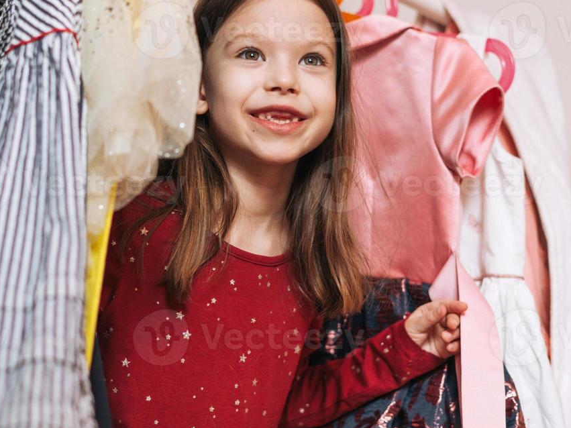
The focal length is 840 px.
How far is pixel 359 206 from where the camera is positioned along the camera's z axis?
1049 millimetres

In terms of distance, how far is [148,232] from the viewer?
878mm

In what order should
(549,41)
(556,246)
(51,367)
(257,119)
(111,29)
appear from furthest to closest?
(549,41)
(556,246)
(257,119)
(111,29)
(51,367)

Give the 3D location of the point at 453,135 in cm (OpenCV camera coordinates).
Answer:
(19, -9, 100)

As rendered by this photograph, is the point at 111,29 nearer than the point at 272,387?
Yes

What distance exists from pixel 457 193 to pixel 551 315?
0.21 meters

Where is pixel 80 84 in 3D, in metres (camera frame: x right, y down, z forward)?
(-0.15, -0.10, 0.62)

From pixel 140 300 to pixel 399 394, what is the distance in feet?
1.04

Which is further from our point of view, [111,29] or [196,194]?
[196,194]

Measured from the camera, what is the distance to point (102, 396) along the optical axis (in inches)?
24.8

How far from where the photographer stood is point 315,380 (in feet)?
3.33

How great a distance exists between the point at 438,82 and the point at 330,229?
0.71ft

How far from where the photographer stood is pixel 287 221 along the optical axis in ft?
3.38

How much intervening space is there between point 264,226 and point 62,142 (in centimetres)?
45

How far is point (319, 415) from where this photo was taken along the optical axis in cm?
99

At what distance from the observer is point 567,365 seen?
3.44 ft

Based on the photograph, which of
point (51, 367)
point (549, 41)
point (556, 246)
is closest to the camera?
point (51, 367)

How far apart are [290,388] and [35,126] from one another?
528 mm

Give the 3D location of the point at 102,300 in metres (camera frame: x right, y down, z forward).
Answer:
(-0.19, 0.09, 0.86)

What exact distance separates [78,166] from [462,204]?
597 millimetres

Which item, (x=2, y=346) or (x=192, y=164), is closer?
(x=2, y=346)

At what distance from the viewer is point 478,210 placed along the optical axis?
3.45 ft

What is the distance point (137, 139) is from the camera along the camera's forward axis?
2.06ft
